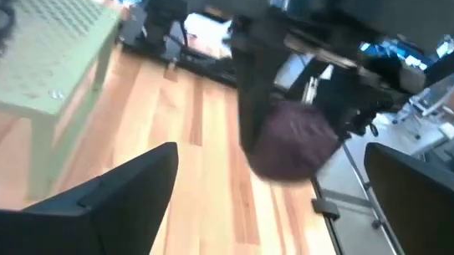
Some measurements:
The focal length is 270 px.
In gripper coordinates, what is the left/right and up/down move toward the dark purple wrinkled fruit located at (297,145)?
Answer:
1.8 cm to the right; 2.5 cm down.
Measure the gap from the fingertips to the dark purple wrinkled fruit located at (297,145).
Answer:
6.3 cm.
